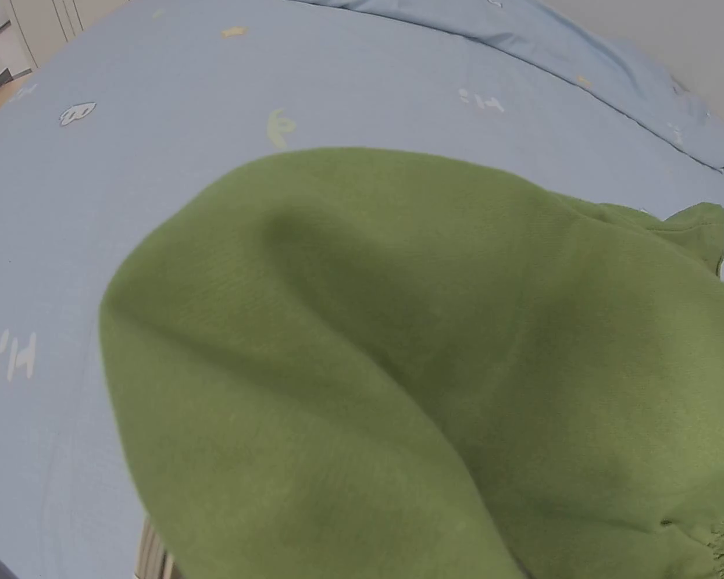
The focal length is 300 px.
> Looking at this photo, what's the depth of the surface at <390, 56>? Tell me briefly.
It's roughly 11.3in from the lens.
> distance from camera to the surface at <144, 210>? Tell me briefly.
The depth is 6.9in.
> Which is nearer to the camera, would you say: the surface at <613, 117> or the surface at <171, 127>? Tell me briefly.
The surface at <171, 127> is nearer the lens.
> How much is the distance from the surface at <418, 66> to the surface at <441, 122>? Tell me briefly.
Roughly 4.2in.
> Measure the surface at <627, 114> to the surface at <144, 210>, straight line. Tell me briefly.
Around 25.9in.
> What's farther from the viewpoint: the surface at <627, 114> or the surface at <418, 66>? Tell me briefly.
It's the surface at <627, 114>.
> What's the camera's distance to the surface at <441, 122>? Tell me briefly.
Estimated at 9.4in.
